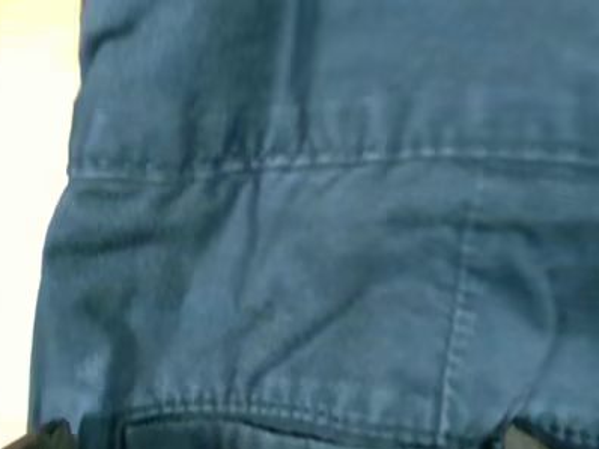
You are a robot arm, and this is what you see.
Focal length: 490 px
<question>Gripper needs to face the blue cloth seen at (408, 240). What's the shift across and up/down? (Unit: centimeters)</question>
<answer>2.7 cm right and 3.1 cm up.</answer>
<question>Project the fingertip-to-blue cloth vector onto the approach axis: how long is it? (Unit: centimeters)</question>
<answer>3.0 cm.</answer>
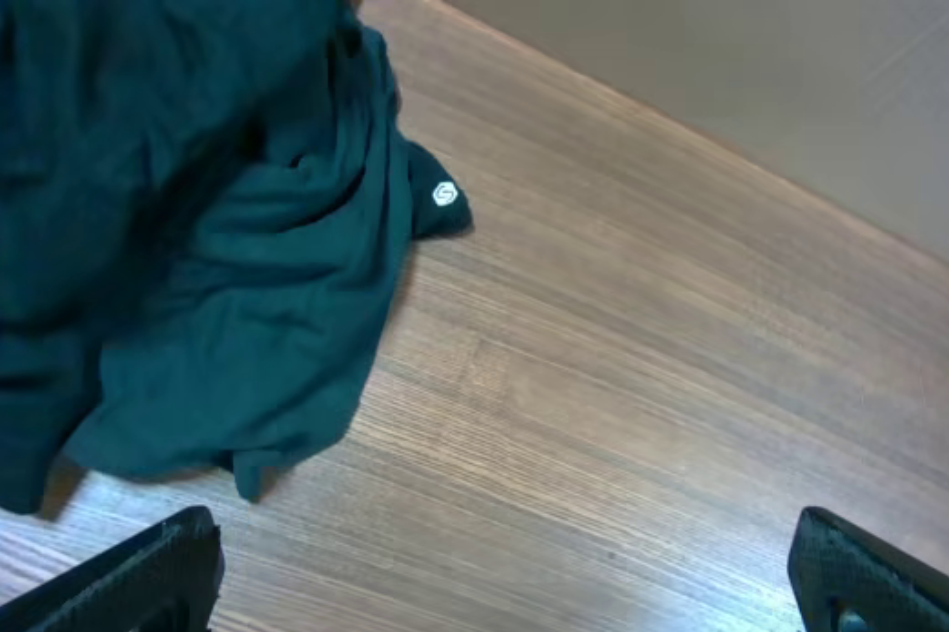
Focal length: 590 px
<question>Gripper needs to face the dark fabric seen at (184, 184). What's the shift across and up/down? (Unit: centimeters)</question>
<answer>17.7 cm left and 0.2 cm up.</answer>
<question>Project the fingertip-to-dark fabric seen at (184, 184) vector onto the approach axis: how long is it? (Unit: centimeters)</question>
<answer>24.9 cm.</answer>
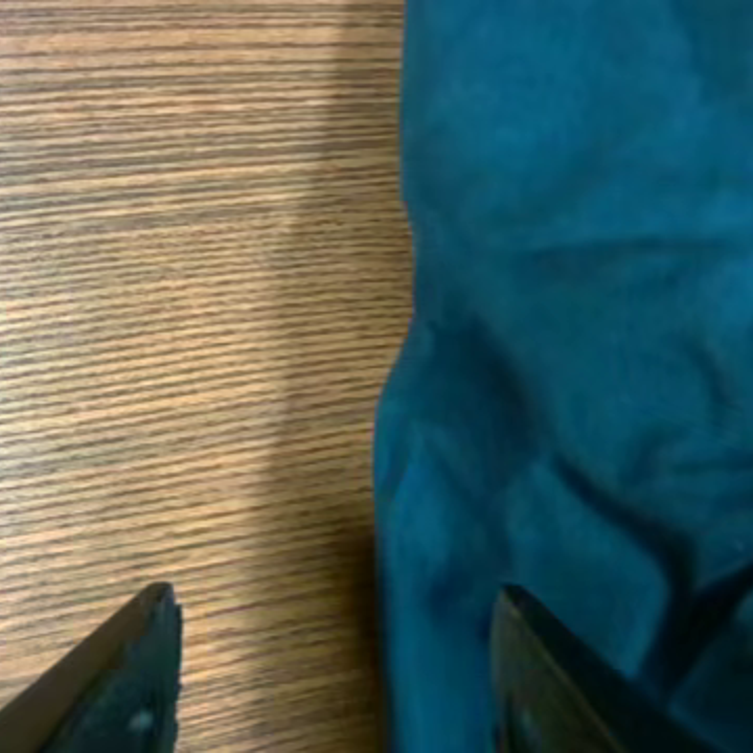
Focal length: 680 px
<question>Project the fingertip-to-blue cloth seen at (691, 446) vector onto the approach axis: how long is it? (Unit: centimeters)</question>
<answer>7.6 cm.</answer>
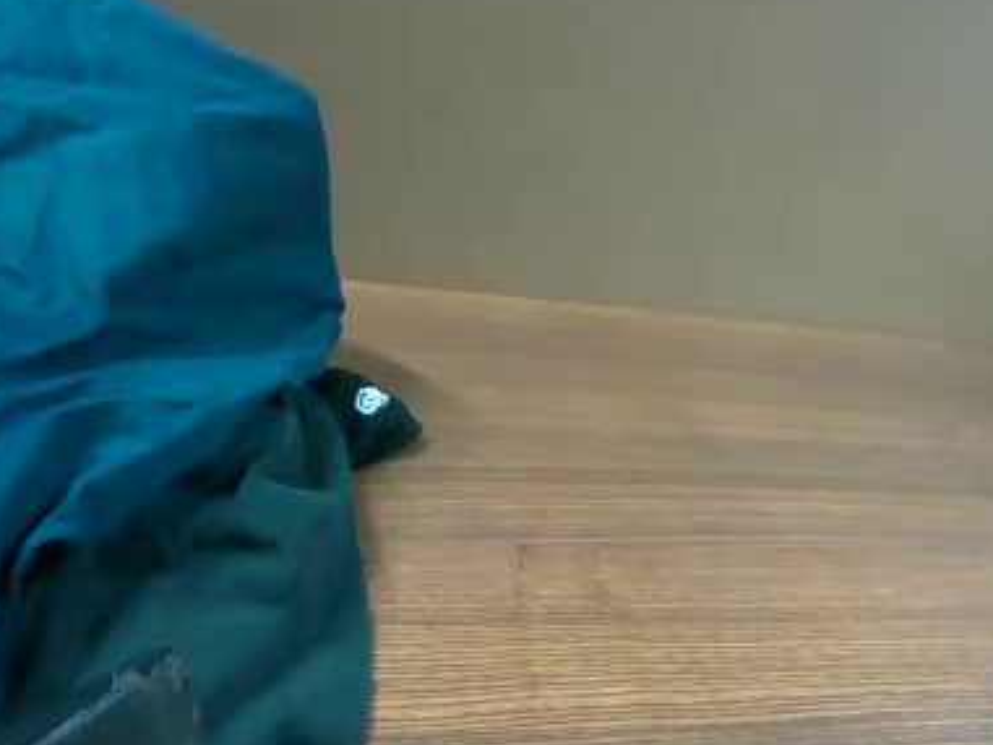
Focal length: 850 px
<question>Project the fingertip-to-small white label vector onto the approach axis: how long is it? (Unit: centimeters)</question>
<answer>31.5 cm.</answer>
